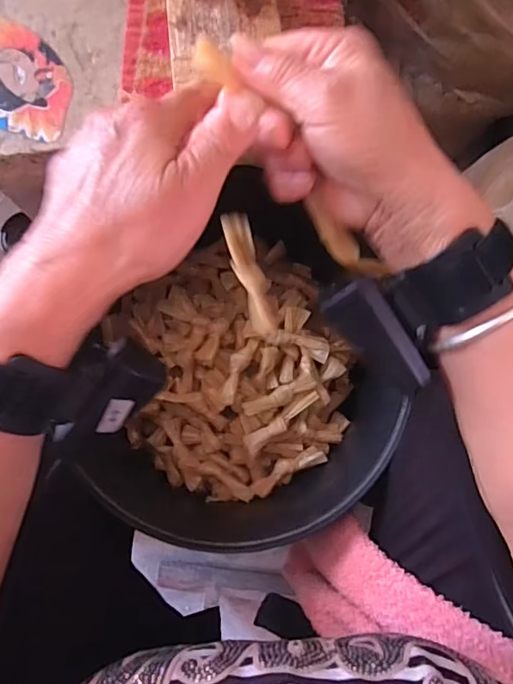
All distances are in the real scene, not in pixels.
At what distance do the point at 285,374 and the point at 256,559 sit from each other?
14.84 inches

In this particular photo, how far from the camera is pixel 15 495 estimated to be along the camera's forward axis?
26.1 centimetres

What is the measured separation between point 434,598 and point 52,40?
1.451 feet

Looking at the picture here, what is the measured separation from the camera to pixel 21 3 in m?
0.339

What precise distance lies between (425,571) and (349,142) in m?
0.281

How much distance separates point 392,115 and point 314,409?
352mm

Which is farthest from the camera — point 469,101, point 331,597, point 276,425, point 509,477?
point 469,101

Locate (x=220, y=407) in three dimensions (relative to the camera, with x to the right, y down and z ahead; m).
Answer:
(-0.035, 0.064, 0.505)

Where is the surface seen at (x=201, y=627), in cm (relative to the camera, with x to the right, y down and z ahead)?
(-4.5, 23.5, 42.5)

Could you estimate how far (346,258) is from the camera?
29.7 cm

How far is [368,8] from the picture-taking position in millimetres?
635

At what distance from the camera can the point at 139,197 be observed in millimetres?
214

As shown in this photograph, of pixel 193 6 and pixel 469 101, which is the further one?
pixel 469 101

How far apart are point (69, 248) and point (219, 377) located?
0.976 ft

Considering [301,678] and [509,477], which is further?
[509,477]

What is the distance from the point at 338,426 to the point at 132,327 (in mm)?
241

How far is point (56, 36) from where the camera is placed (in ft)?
1.112

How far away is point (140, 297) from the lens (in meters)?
0.583

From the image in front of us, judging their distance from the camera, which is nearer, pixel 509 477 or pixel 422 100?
pixel 509 477

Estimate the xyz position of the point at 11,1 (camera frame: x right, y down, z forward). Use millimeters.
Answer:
(-161, -223, 338)

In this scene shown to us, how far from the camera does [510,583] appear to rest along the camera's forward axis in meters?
0.302

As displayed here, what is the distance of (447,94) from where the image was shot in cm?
64.8

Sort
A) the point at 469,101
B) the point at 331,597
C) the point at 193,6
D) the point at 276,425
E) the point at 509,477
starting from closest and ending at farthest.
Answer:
1. the point at 509,477
2. the point at 193,6
3. the point at 331,597
4. the point at 276,425
5. the point at 469,101
